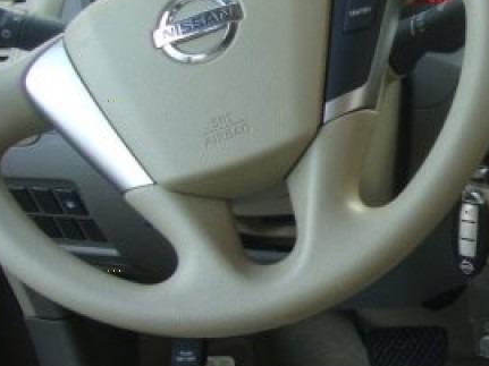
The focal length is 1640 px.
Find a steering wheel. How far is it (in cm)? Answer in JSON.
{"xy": [225, 71], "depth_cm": 103.4}
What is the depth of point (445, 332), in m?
1.546
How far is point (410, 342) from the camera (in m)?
1.541
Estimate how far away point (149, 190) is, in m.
1.034
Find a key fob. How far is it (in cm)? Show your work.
Pixel: (471, 232)
Endpoints: (470, 277), (473, 188)
Size in the image = √((473 - 470)² + (277 - 188)²) = 89 px
Real size ≈ 6.7 cm
Distance = focal length × real size / size in the image = 1640 × 6.7 / 89 = 123.5 cm
